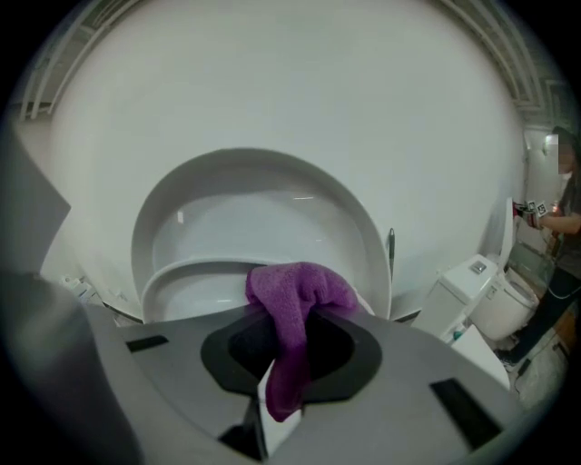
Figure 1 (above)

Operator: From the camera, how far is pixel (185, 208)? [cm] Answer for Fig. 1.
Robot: Approximately 14.9cm.
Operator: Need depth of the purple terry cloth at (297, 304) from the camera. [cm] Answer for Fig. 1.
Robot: I'd estimate 8.7cm.
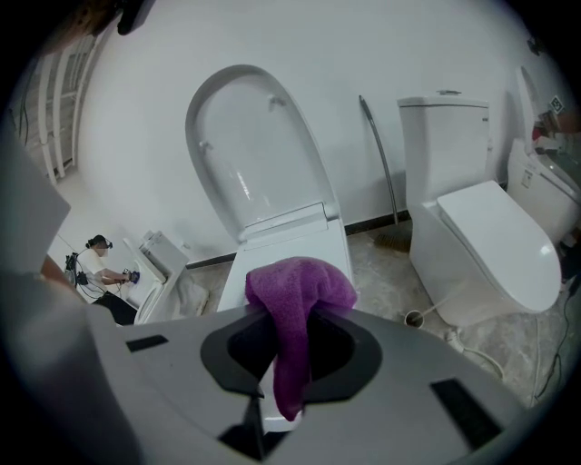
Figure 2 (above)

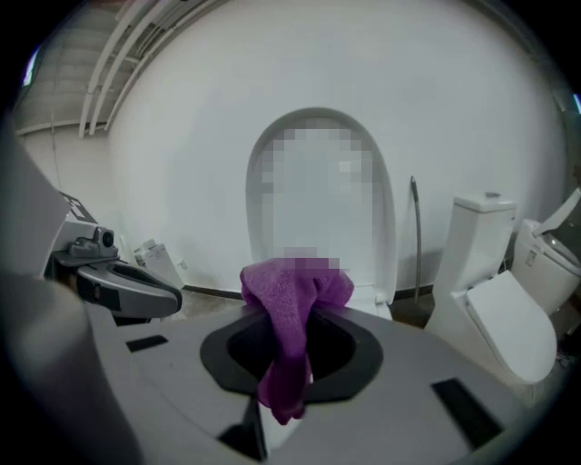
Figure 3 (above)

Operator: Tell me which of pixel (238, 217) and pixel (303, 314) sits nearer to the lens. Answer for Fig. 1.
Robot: It's pixel (303, 314).
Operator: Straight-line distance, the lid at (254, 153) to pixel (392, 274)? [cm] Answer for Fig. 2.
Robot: Approximately 84.4cm.
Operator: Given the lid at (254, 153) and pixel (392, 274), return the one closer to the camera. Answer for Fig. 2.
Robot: That's the lid at (254, 153).
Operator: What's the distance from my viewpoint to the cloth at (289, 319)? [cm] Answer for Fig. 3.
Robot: About 7.6cm.
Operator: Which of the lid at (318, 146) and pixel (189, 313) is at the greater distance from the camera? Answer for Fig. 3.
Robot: Pixel (189, 313), it's more distant.
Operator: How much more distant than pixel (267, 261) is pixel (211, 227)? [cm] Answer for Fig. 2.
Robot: 62.4cm behind.
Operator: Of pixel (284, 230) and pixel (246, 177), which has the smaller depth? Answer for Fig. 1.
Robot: Closer: pixel (246, 177)
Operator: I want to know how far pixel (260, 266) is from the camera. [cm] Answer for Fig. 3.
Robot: About 10.1cm.
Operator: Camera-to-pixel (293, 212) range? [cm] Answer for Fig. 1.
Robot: Depth: 16.7cm.
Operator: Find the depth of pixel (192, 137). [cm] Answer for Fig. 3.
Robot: I'd say 64.7cm.
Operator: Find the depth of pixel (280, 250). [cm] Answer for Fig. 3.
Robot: Approximately 40.7cm.
